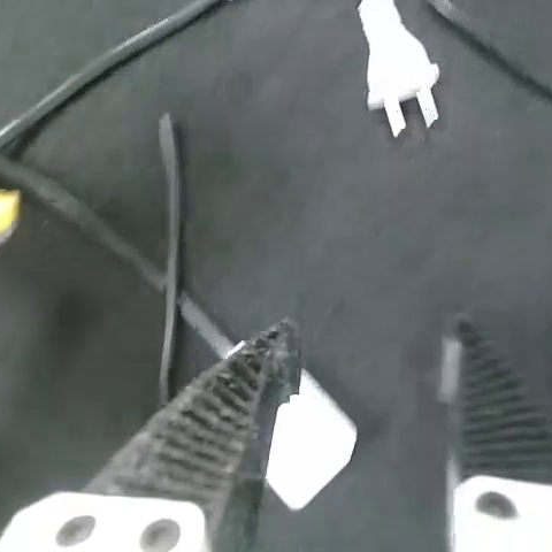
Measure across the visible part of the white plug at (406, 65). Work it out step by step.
Actual size ≈ 2.4 cm
Opposite edges: (368, 69), (431, 63)
Size in pixels = √((431 − 368)² + (69 − 63)²) = 63 px
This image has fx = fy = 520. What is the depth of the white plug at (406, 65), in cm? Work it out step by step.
Depth = focal length × actual size / size in pixels = 520 × 2.4 / 63 = 19.8 cm
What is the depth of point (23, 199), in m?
0.20
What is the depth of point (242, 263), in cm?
20.1
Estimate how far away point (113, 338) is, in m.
0.20
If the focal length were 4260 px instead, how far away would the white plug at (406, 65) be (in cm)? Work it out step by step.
Depth = focal length × actual size / size in pixels = 4260 × 2.4 / 63 = 162.3 cm
